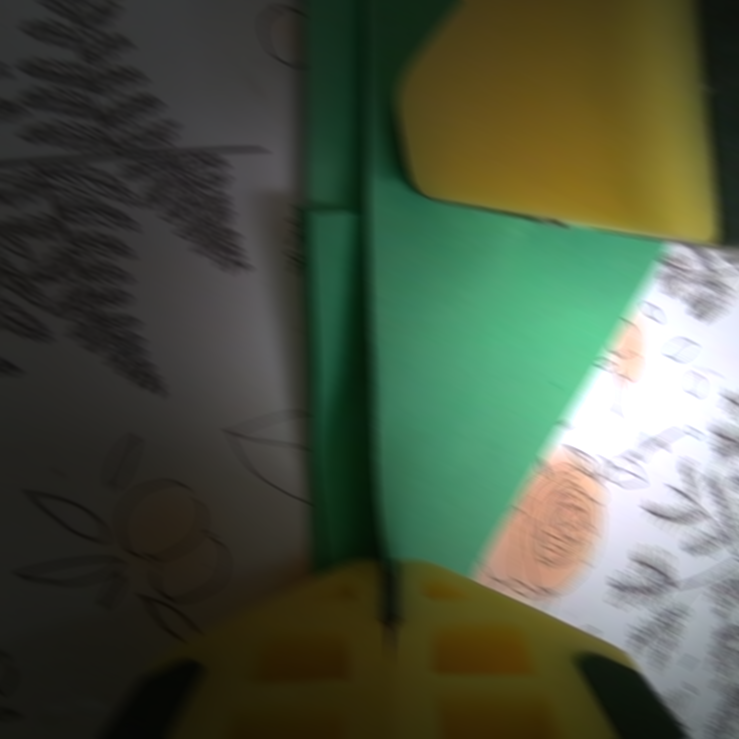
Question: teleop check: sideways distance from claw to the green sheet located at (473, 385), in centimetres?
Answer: right by 1.4 cm

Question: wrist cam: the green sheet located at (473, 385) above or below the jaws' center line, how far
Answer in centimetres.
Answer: up by 2.5 cm

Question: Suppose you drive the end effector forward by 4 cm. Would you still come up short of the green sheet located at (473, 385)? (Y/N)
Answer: N

